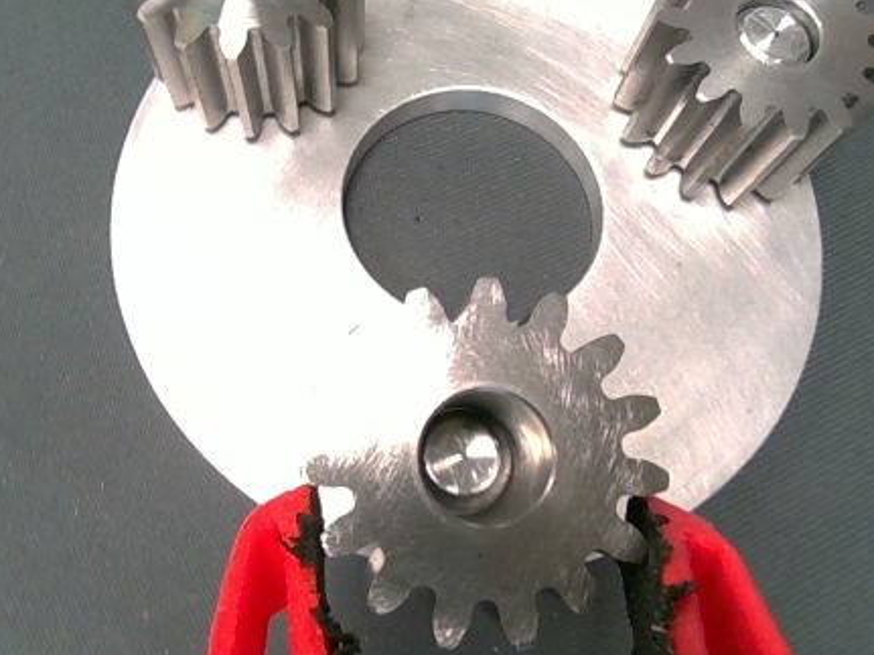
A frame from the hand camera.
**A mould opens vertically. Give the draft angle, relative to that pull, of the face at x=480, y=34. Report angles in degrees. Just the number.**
88

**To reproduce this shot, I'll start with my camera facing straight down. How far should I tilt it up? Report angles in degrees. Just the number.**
19

